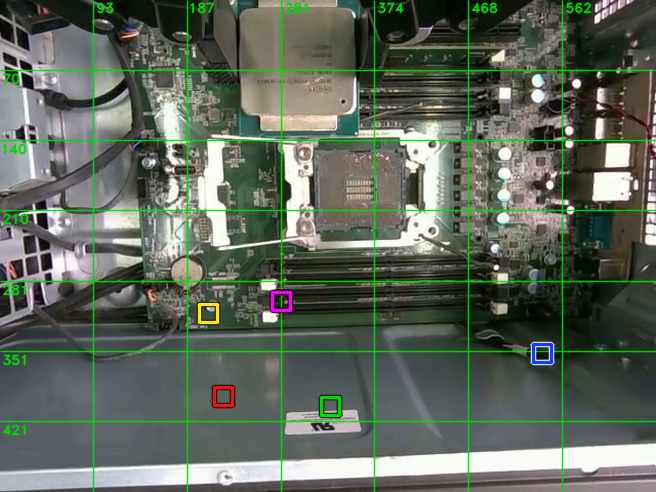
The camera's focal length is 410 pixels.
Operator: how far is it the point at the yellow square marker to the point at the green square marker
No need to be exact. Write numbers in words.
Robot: thirteen centimetres
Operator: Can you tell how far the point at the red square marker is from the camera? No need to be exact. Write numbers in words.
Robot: nineteen centimetres
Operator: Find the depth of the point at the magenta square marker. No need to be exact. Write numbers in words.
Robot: twenty-six centimetres
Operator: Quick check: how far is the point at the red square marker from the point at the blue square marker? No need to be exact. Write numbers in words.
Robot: seventeen centimetres
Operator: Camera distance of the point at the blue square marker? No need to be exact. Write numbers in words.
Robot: twenty-three centimetres
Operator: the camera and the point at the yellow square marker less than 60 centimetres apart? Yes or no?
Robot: yes
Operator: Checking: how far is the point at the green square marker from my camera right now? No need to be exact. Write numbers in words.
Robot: eighteen centimetres
